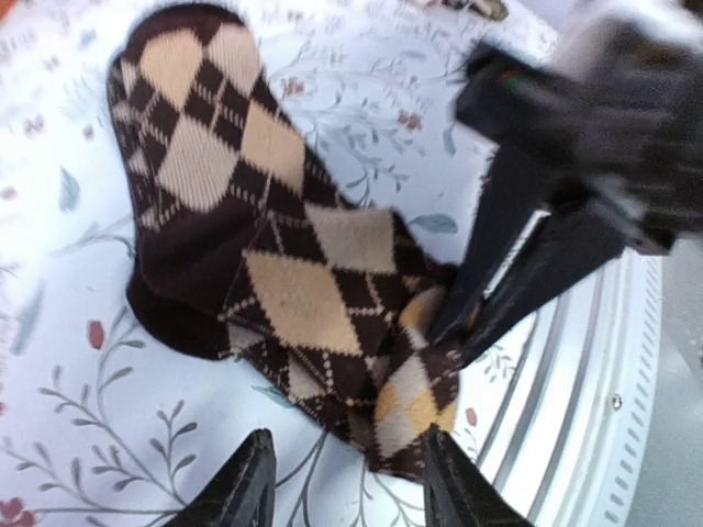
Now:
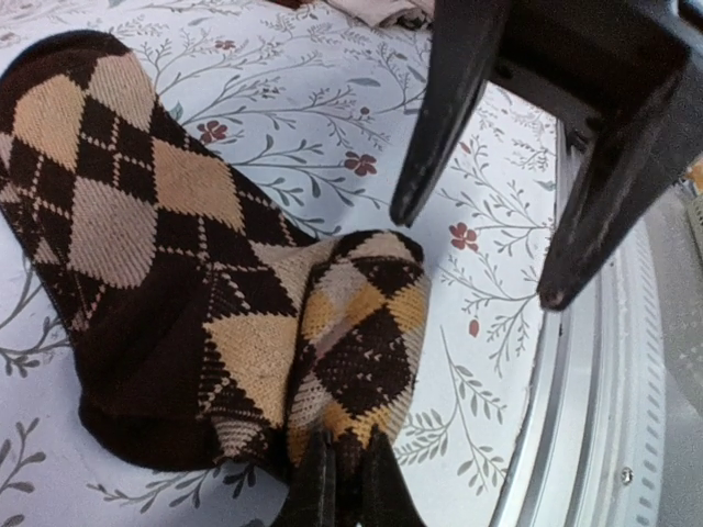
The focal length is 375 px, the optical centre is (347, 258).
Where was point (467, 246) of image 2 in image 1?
hidden
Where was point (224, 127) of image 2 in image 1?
[302, 82]
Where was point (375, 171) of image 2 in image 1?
[421, 127]
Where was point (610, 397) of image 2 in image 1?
[606, 335]
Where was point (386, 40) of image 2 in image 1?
[431, 19]
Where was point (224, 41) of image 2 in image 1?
[295, 11]
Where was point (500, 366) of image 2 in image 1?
hidden
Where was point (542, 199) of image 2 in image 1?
hidden
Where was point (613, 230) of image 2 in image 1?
moved
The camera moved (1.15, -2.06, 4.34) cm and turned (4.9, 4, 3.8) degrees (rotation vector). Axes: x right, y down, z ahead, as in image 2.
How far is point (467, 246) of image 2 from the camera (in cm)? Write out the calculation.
Same point in image 1: hidden, so can't triangulate
Depth ≈ 17.8 cm
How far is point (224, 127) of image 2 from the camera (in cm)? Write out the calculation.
Same point in image 1: (302, 82)
Lens distortion: too large to triangulate
Depth ≈ 16.3 cm
